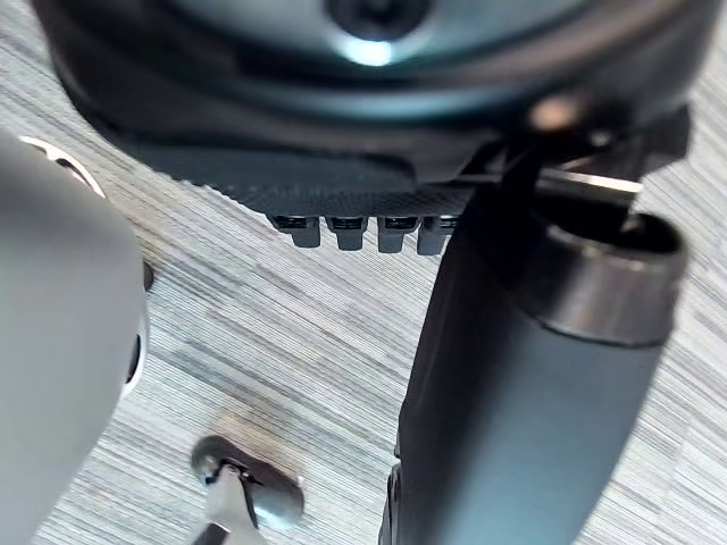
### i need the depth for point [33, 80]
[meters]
0.465 meters

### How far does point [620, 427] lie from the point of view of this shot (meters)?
0.045 meters

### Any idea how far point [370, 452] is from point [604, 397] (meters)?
0.595 meters

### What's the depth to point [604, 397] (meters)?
0.042 meters

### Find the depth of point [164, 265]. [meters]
0.501 meters

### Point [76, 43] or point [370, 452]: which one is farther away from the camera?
Point [370, 452]

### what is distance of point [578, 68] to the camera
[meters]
0.040 meters

